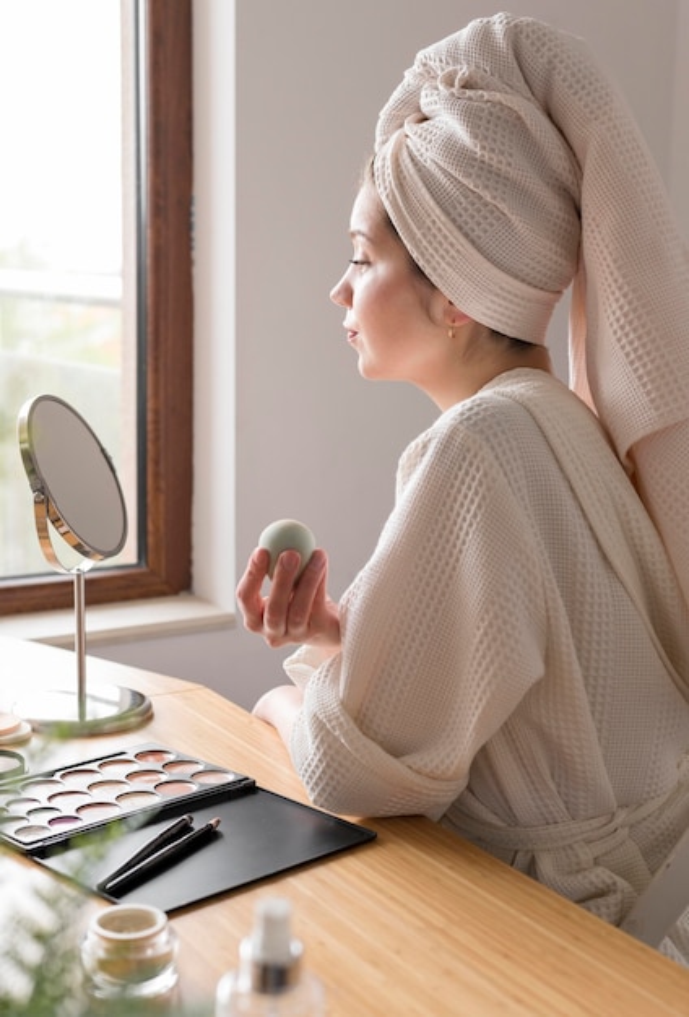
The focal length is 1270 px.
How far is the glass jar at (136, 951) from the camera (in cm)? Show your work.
Opposite edges: (81, 951), (176, 951)
Physical size ~ 6.1 cm
Apparent size = 176 - 81 = 95 px
Depth = focal length * physical size / apparent size = 1270 * 6.1 / 95 = 81.5 cm
